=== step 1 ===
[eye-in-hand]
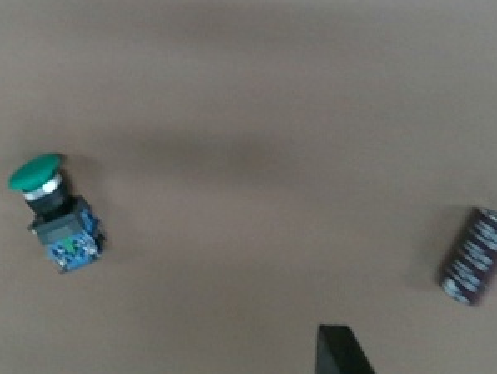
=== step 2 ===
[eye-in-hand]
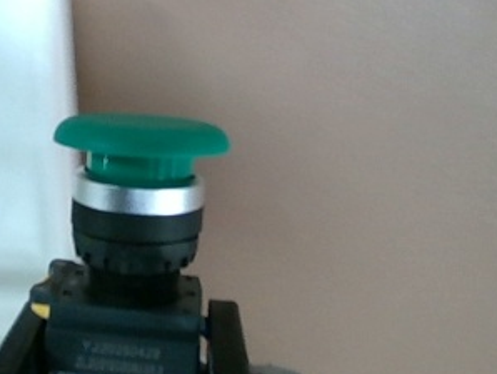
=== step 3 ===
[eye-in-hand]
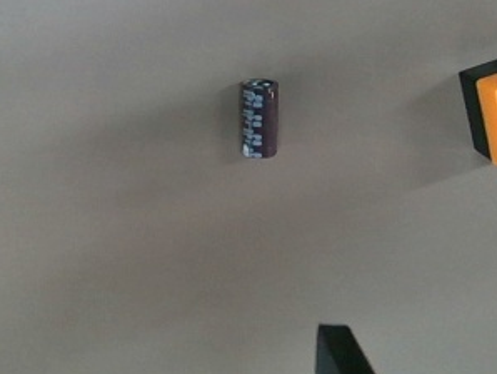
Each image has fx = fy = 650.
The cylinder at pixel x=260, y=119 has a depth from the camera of 528 mm.
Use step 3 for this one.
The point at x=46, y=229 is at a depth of 569 mm.
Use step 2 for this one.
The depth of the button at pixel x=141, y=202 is 133 mm.
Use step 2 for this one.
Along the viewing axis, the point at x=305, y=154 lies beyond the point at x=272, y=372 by 361 mm.
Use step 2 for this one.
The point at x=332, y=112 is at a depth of 484 mm.
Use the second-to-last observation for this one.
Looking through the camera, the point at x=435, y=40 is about 470 mm away.
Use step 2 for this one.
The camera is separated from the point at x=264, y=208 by 504 mm.
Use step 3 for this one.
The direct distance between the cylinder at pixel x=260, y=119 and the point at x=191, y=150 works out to 72 mm.
